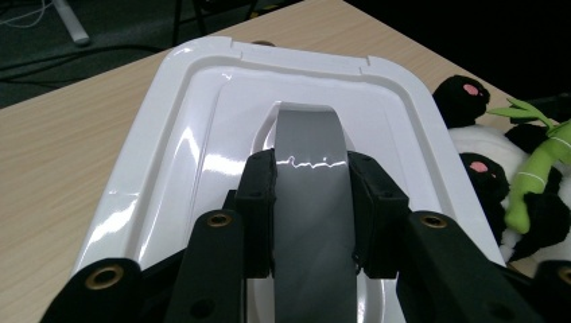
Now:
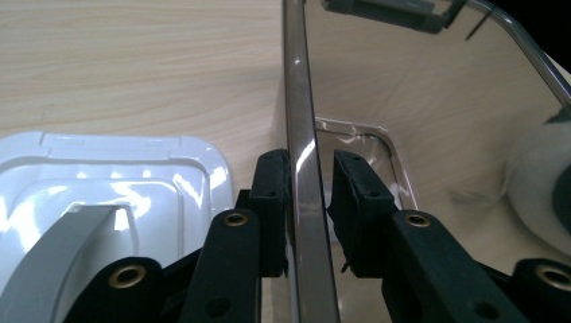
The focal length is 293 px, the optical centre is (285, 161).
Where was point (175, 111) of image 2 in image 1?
[76, 252]
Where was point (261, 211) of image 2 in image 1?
on the gripper
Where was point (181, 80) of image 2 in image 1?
[76, 216]
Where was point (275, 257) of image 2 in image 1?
on the gripper
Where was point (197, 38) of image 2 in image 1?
[85, 164]
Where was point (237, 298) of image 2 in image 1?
on the gripper
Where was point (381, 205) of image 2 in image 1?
on the gripper
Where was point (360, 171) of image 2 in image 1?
on the gripper
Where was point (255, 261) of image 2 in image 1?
on the gripper
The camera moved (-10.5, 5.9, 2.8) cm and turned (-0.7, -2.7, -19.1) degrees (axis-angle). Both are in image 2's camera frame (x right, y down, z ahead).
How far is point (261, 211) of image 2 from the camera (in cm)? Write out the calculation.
In image 1: it moves with the camera, so can't triangulate
Depth by eye ≈ 7.7 cm
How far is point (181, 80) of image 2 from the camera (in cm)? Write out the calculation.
In image 1: (76, 216)
Lens distortion: small
With the camera's turn undone = (76, 216) rotated by (0.7, 2.7, 19.1) degrees = (91, 144)
Parallax in x = 91 - 181 = -90 px
Pixels from centre = 91 - 285 = -194 px
Depth = (focal length × move right - pixels from centre × move ahead) / parallax = (293 × (-10.5) - (-194) × 2.8) / (-90) = (-3076.5 - (-543.2)) / (-90) = -2533.3 / (-90) = 28.1 cm
